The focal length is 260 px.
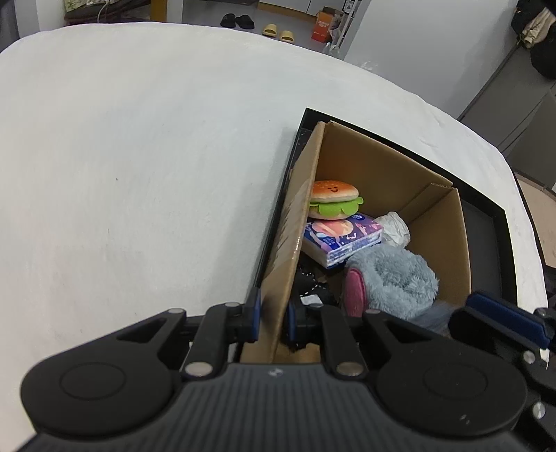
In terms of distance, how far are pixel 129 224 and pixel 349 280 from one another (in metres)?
0.20

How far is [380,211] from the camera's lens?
262mm

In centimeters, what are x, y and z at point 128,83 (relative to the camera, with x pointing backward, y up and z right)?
(-31.9, 23.7, -23.4)

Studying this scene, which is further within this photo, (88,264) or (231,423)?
(88,264)

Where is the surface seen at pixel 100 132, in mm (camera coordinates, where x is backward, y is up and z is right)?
(-263, 126, -223)

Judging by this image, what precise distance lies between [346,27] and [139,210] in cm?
162.9

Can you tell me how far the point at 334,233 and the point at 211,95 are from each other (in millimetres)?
276

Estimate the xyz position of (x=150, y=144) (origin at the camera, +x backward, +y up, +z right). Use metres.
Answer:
(-0.269, 0.102, -0.145)

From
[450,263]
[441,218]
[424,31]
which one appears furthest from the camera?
[424,31]

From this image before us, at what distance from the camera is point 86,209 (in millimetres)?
215

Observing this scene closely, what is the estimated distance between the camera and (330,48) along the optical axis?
1.17 meters

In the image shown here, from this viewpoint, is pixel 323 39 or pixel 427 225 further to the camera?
pixel 323 39

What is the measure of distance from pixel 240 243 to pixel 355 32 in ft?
4.73

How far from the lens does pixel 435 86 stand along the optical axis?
1.18m

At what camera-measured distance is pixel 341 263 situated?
0.20m

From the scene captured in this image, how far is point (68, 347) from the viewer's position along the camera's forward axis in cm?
15.4

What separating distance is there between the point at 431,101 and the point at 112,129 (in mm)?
1706

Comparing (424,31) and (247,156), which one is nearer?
(247,156)

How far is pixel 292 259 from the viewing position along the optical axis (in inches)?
5.18

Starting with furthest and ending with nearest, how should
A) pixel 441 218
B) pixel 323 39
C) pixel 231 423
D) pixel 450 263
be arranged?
pixel 323 39 → pixel 441 218 → pixel 450 263 → pixel 231 423

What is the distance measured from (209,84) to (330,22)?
5.798ft

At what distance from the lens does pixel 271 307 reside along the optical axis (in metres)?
0.13

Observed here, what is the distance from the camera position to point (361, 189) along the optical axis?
0.801 ft
